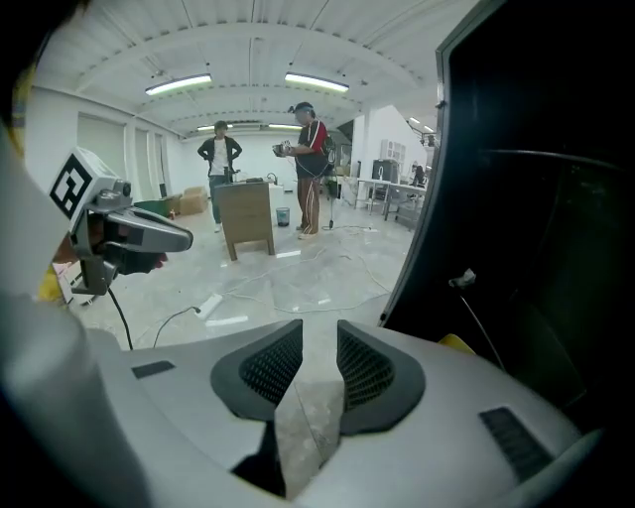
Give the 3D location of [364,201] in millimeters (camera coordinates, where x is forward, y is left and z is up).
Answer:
(3524, -1146, 1198)

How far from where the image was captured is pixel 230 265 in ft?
4.523

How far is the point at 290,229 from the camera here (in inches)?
87.58

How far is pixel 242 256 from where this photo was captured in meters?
1.524

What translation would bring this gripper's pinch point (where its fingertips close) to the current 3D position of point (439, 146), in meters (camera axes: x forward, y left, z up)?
(0.032, -0.163, 0.187)

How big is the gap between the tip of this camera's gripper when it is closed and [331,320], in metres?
0.888

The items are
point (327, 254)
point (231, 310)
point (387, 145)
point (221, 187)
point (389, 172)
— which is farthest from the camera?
point (387, 145)

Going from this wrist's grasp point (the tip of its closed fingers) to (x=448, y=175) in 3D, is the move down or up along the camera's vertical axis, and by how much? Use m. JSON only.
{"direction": "up", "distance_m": 0.147}

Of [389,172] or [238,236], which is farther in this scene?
[389,172]

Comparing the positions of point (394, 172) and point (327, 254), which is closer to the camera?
point (327, 254)

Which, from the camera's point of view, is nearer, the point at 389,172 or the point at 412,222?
the point at 412,222

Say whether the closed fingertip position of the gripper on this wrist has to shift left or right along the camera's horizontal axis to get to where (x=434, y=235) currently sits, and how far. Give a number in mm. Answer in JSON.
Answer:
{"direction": "right", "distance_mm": 170}

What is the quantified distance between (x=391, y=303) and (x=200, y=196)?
4525 millimetres

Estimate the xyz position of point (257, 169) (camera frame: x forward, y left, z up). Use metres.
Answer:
(4.696, 2.132, 2.856)

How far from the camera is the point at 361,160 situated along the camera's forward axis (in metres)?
3.422

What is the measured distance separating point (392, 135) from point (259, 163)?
4.411 meters

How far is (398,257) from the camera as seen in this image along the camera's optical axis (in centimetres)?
159.6

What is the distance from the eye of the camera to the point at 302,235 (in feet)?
6.530

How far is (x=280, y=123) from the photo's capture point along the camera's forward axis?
4.213m

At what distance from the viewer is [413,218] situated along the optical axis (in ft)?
7.946

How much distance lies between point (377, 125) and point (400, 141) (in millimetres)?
1293

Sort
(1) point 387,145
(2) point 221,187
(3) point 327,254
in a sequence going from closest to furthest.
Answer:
(2) point 221,187
(3) point 327,254
(1) point 387,145

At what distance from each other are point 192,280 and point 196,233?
1.403 m

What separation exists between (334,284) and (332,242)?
2.565ft

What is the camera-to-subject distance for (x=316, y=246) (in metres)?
1.780

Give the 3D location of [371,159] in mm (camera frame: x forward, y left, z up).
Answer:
(3463, -1398, 2389)

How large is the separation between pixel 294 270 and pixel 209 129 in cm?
585.6
